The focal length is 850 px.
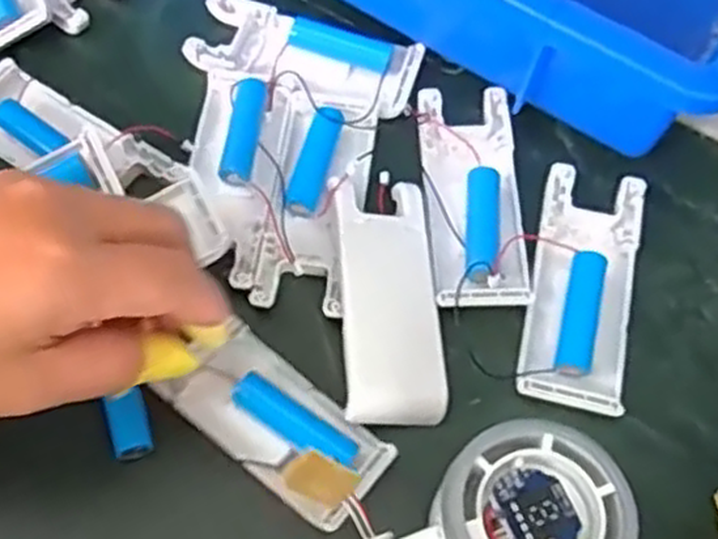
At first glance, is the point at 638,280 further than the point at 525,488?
Yes

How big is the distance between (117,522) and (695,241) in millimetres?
261

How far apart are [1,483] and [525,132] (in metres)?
0.26

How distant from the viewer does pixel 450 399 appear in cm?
33.3

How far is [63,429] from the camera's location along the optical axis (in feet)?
1.06

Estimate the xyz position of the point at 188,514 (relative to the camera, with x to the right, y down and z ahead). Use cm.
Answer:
(-6.3, 9.1, 31.4)

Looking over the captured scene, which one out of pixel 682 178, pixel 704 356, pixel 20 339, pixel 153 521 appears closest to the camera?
pixel 20 339

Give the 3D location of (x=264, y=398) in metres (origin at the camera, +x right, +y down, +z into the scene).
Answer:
(-0.035, 0.048, 0.315)

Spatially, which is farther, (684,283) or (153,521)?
(684,283)

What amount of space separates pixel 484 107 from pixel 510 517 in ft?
0.62

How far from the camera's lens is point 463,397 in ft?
1.09

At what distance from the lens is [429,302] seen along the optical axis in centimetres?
34.2

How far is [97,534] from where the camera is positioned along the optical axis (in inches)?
12.15

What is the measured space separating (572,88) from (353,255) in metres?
0.13

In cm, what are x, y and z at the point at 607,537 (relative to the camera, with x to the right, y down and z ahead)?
(7.7, 8.3, 26.8)

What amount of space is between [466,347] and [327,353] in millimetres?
56

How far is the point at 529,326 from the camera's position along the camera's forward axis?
0.35m

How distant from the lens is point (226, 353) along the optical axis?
328mm

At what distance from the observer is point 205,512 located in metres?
0.31

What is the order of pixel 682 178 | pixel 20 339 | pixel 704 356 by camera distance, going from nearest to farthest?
pixel 20 339, pixel 704 356, pixel 682 178

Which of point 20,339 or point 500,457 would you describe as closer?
point 20,339

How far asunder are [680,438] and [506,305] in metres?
0.08

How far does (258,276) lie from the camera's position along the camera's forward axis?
34.3cm
